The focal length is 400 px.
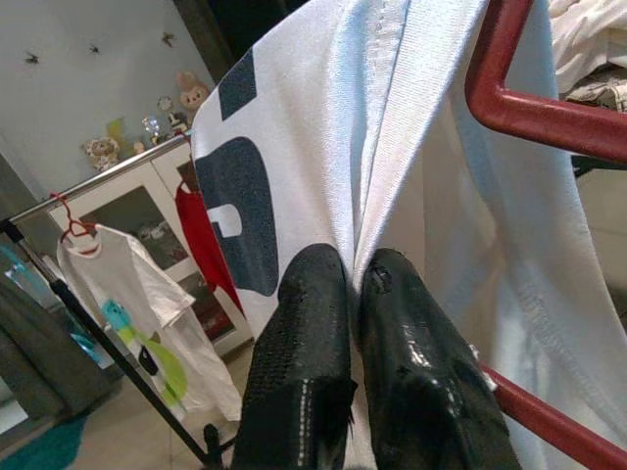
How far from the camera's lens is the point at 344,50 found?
0.307 feet

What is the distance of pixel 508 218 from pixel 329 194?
2.58 inches

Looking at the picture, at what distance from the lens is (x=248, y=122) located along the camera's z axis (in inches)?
6.08

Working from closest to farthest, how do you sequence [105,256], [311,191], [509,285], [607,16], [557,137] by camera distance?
1. [557,137]
2. [311,191]
3. [509,285]
4. [607,16]
5. [105,256]

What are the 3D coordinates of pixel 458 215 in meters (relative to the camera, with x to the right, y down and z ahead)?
(0.048, -0.007, 0.133)

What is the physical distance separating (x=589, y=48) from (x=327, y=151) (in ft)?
1.903

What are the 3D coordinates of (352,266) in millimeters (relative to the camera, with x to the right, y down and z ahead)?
(7, 7, 83)

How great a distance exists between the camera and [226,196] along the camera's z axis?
7.12 inches

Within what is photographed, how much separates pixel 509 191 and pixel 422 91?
52 millimetres

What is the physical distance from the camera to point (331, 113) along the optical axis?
9.5 centimetres

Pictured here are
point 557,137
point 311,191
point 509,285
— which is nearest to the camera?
point 557,137

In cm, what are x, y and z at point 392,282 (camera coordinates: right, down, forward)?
(1.4, 0.9, 7.4)

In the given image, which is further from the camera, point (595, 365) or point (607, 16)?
point (607, 16)

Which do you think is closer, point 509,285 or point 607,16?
point 509,285

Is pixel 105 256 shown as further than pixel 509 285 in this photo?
Yes

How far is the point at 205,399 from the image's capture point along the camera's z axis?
1006 mm

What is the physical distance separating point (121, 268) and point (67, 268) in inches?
6.64

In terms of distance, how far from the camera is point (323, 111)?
0.321 ft

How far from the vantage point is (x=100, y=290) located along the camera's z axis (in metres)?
0.963

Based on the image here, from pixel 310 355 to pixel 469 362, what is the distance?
0.086 ft

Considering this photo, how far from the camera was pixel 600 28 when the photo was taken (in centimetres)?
48.4

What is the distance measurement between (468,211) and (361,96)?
0.198ft

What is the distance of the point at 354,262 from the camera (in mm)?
83
